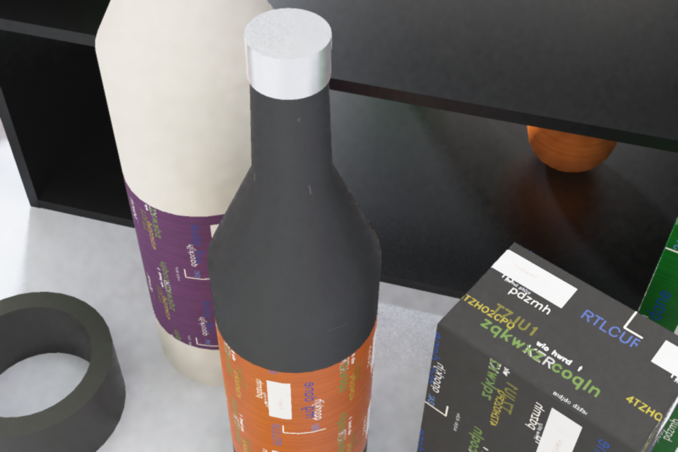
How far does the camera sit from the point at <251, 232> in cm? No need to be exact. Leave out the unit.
36
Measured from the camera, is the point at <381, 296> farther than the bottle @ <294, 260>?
Yep
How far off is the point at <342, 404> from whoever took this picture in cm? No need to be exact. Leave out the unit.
42
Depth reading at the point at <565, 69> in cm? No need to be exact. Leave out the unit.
51
